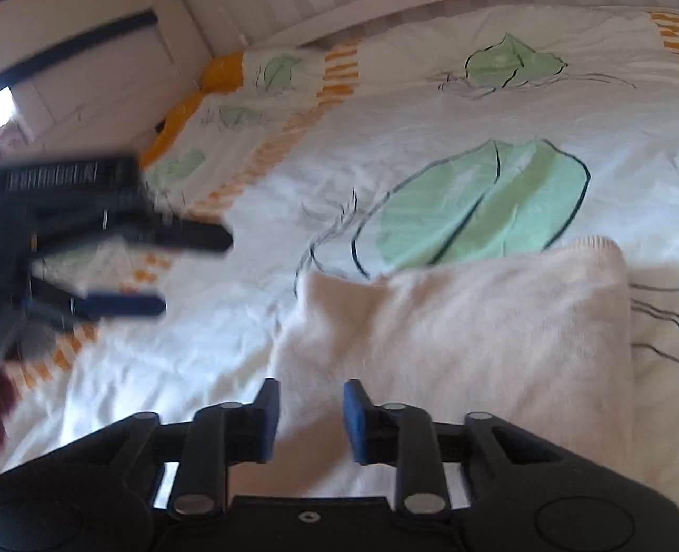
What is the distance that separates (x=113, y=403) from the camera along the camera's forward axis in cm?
31.0

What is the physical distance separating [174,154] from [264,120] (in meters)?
0.223

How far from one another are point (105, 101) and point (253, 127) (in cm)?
48.6

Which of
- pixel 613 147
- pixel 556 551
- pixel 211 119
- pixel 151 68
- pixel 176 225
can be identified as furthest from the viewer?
pixel 151 68

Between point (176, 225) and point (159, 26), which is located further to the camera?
point (159, 26)

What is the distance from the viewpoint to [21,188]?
0.301ft

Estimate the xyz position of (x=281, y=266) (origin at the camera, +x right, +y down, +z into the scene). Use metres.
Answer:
(-0.059, -0.010, 0.396)

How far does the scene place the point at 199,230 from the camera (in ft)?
0.520

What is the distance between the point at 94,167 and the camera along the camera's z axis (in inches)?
4.14

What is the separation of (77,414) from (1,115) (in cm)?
95.2

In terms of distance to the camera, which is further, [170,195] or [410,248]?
[170,195]

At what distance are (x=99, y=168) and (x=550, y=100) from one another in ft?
1.918

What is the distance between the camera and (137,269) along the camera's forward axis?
21.25 inches

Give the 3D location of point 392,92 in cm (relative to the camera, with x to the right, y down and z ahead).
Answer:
(11.7, -39.1, 76.9)

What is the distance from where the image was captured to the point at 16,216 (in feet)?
0.312

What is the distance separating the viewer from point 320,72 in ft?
3.005

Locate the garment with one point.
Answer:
(465, 333)

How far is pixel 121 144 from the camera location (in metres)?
0.926
